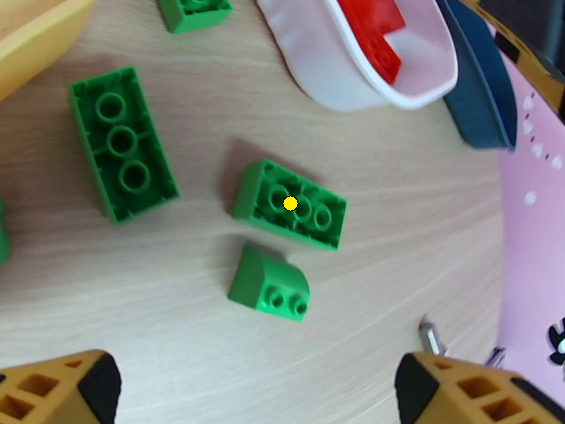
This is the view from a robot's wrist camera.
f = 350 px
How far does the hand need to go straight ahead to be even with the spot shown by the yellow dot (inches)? 4.1
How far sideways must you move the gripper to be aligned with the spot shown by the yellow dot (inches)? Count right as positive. +0.7
